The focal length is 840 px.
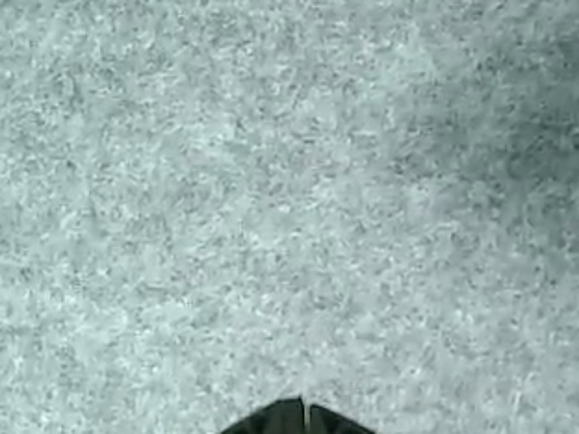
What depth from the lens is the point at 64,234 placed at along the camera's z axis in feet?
0.703

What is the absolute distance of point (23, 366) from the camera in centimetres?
22.3

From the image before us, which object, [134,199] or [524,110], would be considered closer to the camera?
[524,110]

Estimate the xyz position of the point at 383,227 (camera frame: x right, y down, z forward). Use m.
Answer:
(0.021, 0.002, 0.191)

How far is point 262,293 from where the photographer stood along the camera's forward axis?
20.2 cm

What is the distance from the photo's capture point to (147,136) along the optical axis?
204 mm

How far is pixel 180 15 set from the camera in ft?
0.650

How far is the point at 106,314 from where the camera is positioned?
0.703 feet

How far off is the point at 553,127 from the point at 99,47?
10.6 cm

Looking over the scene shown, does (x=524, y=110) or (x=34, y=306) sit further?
(x=34, y=306)

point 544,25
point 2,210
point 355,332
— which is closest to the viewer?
point 544,25

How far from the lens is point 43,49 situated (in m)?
0.209

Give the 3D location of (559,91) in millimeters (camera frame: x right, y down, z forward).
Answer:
(57, -27, 176)

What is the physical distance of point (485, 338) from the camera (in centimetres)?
18.8

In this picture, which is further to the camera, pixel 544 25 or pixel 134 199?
pixel 134 199

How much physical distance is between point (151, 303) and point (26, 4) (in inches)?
3.01

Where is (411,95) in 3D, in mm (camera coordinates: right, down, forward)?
(27, -27, 186)

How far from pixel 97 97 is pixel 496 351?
0.112m

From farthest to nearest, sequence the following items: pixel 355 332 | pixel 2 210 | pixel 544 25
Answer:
1. pixel 2 210
2. pixel 355 332
3. pixel 544 25

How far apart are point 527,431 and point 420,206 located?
0.190 ft

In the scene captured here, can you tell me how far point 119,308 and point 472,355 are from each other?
0.088m

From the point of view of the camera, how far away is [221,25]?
0.196 m

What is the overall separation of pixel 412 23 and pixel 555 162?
0.142 ft
